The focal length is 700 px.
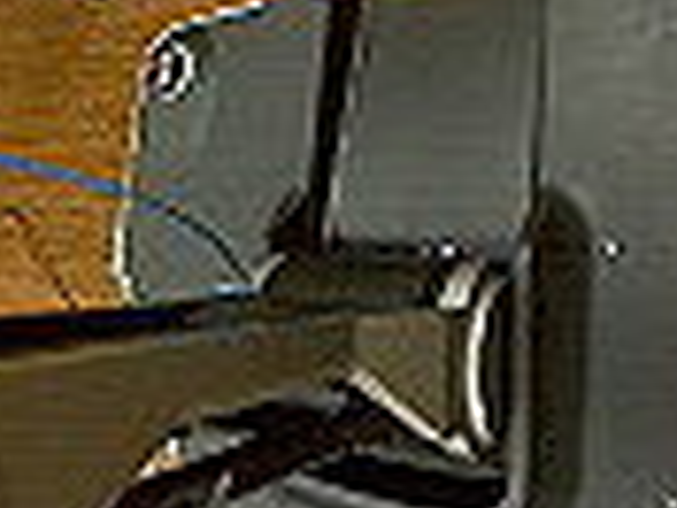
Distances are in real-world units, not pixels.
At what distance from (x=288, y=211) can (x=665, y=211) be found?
28.5 centimetres

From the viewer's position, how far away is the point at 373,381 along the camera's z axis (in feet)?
1.161

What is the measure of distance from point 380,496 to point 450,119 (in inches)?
11.35

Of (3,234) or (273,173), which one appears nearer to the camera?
(273,173)

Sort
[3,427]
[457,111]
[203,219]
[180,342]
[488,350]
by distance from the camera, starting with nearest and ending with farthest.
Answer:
[3,427], [180,342], [488,350], [457,111], [203,219]

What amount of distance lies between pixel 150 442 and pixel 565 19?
391 millimetres

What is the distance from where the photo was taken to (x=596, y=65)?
45.6 centimetres

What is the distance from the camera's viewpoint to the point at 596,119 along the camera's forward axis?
45.2 centimetres

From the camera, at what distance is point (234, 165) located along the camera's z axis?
0.624m

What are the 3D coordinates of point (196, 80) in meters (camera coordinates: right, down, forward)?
(-0.137, -0.167, 0.659)

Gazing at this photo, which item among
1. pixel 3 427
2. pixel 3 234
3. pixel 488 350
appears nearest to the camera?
pixel 3 427

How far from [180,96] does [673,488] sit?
52.0 centimetres

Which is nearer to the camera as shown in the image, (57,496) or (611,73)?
(57,496)

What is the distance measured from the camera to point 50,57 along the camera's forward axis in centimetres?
109.1

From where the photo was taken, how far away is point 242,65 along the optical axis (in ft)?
2.076

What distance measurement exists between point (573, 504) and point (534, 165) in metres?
0.220

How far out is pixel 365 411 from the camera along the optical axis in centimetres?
36.9

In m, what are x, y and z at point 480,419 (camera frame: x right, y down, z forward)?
(0.081, 0.094, 0.403)

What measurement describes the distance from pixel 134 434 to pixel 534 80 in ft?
1.322

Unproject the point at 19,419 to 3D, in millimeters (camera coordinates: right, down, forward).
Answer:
(-88, 46, 194)

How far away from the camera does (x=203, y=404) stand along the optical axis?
10.37 inches

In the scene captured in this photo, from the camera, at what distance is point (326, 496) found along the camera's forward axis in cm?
50.0

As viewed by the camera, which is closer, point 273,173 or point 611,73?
point 611,73
